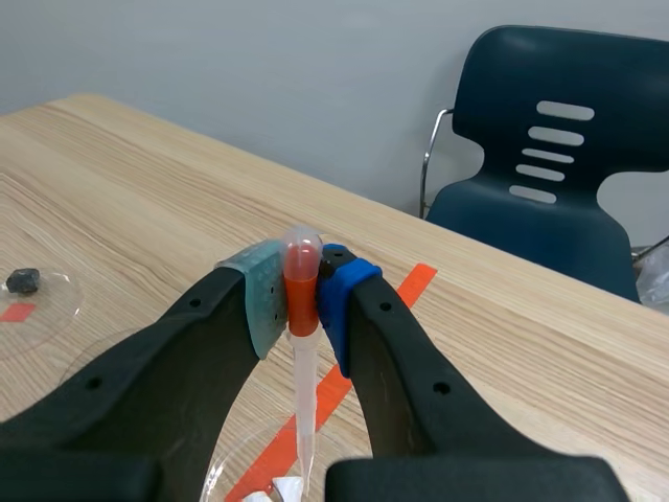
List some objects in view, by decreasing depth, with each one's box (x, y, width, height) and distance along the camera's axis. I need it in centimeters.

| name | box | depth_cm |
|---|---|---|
| dark blue chair | [420, 26, 249, 275] | 84.6 |
| black rock | [5, 268, 35, 26] | 33.6 |
| orange tape strip | [0, 302, 36, 20] | 33.0 |
| clear plastic dish | [0, 268, 83, 92] | 32.3 |
| orange tape strip | [225, 264, 212, 238] | 24.9 |
| clear plastic dish | [201, 416, 168, 86] | 24.3 |

